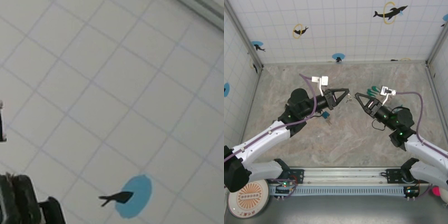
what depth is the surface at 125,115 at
Maybe 81.9 cm.
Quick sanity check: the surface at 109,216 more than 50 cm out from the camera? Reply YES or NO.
YES
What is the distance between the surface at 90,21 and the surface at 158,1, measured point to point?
It comes to 14.4 cm.
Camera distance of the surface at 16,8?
The surface at 16,8 sits about 81.0 cm away.
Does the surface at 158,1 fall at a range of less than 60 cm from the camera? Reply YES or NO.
NO
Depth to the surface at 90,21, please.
Estimated at 84.1 cm.
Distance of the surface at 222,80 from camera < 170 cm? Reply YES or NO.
YES
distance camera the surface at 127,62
Roughly 84.1 cm from the viewpoint.
